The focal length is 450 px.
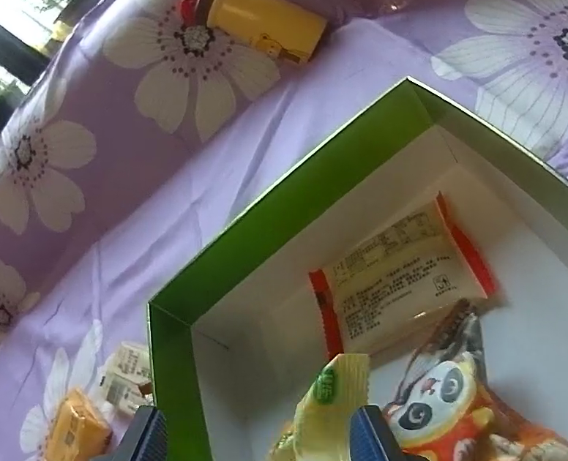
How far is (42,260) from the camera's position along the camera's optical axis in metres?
0.66

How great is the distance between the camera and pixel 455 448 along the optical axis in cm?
13.7

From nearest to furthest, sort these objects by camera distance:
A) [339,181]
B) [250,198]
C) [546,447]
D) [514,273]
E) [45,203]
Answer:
[546,447] → [514,273] → [339,181] → [250,198] → [45,203]

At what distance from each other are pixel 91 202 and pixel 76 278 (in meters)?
0.12

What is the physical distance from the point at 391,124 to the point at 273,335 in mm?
149

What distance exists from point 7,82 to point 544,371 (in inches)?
58.04

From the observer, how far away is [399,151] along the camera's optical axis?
0.831 feet

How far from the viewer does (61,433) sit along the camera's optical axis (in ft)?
1.12

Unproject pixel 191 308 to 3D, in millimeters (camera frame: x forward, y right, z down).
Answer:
(277, -58, 48)

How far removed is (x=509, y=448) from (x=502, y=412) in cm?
1.6

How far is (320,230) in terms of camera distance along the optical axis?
0.886 feet

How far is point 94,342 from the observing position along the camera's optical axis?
1.461ft

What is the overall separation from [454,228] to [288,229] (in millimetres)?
96

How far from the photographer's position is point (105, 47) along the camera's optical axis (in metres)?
0.53

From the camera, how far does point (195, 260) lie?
259 mm

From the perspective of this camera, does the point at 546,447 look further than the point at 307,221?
No

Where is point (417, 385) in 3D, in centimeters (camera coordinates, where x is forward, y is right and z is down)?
(16.8, 5.4, 6.0)

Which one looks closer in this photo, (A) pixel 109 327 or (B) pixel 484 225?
(B) pixel 484 225

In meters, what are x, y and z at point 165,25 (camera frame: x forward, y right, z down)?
(0.517, -0.144, -0.264)

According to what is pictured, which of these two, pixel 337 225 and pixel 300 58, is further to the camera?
pixel 300 58

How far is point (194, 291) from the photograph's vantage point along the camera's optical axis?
0.888 feet

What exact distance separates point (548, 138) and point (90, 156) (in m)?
0.55

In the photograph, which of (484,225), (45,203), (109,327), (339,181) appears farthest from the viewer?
(45,203)
